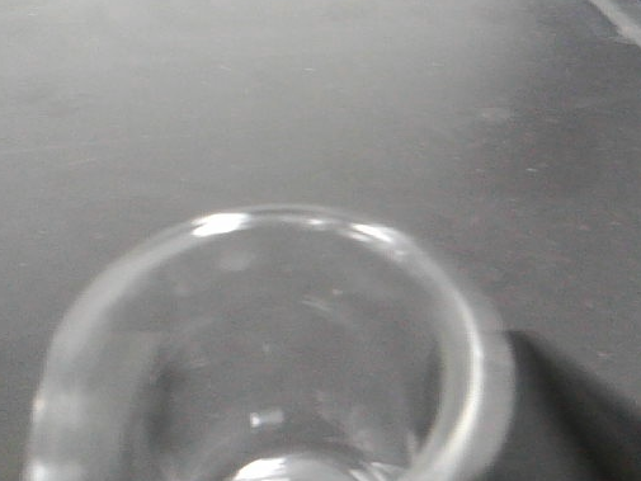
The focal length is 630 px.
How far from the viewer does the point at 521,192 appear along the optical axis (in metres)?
0.206

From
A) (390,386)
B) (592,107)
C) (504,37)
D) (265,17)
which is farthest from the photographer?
(265,17)

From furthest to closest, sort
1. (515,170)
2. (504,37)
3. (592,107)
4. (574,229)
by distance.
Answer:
(504,37) → (592,107) → (515,170) → (574,229)

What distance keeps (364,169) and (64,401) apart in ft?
0.392

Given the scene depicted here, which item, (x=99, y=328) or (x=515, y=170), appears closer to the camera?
(x=99, y=328)

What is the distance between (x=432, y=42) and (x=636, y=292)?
0.547ft

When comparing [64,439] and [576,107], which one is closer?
[64,439]

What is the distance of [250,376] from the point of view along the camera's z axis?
12.4 cm

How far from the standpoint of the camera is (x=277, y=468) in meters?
0.126

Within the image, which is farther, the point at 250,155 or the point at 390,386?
the point at 250,155

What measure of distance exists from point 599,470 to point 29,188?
20.3cm

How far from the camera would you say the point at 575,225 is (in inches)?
7.58

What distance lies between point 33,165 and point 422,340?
0.180 metres

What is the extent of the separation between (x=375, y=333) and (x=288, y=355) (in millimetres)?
19

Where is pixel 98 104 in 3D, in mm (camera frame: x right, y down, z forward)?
(-95, -58, 267)

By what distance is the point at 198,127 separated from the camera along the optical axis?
24.9 cm

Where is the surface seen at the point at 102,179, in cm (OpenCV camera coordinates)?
(-7.8, -2.2, 22.4)

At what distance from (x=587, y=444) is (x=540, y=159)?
0.505 ft

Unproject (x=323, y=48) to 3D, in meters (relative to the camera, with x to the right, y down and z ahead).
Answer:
(0.001, -0.091, 0.296)

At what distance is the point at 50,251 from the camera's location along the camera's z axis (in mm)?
192

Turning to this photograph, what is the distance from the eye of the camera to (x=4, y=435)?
0.141 m

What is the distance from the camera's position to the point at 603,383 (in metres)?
0.149

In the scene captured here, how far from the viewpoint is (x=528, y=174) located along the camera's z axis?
0.214 metres
